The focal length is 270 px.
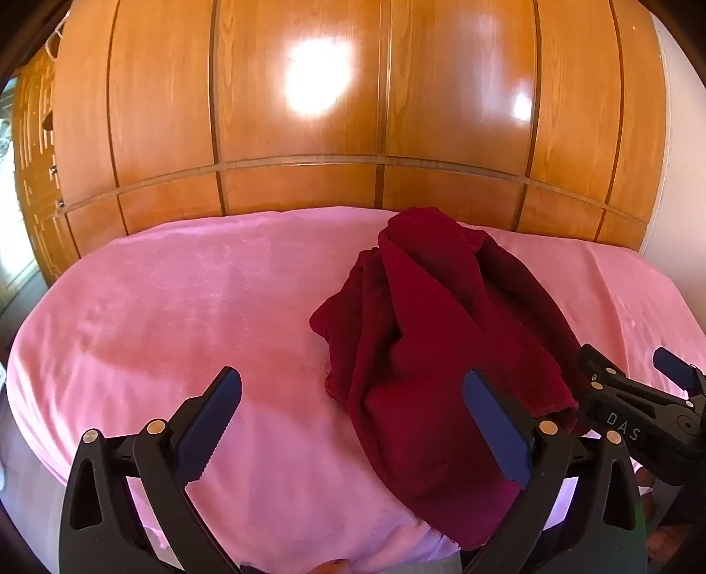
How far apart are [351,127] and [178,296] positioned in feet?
1.242

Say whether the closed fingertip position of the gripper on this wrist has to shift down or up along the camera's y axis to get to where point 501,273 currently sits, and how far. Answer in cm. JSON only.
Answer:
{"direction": "up", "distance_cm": 5.6}

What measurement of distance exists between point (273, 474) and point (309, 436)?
0.043 meters

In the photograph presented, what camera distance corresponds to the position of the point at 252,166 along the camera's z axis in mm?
450

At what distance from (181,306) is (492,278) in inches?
15.24

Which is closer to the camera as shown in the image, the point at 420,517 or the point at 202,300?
the point at 420,517

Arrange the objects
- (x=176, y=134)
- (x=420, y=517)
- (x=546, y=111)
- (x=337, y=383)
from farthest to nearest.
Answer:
(x=176, y=134) → (x=546, y=111) → (x=337, y=383) → (x=420, y=517)

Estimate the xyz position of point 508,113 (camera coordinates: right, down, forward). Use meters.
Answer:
(0.264, -0.306, 0.332)

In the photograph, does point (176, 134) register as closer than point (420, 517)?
No

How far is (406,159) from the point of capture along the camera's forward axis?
42.5 cm

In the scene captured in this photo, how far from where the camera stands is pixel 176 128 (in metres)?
0.384

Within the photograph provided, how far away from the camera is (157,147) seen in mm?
407

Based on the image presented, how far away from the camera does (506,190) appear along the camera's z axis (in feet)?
1.397

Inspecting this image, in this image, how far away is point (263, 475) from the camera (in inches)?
6.10

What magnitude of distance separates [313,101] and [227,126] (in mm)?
169

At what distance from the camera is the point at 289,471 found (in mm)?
161

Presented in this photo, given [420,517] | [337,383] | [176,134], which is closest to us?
[420,517]

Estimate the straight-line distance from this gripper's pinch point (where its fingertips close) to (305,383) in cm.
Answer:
11.6

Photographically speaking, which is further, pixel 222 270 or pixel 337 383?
pixel 222 270

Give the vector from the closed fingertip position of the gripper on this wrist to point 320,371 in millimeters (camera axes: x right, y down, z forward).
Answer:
(-30, 37, 109)

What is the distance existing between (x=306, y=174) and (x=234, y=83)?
228mm

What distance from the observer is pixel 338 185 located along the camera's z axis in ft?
1.551

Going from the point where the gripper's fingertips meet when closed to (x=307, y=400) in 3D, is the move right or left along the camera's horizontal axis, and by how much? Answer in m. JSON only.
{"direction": "left", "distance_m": 0.038}

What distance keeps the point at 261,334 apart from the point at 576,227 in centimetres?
64.6

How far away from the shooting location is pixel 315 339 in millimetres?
274

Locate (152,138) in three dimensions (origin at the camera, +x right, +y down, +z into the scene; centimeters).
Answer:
(-43.2, -33.0, 39.1)

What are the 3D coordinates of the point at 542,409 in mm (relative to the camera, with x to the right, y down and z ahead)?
(112, 69, 122)
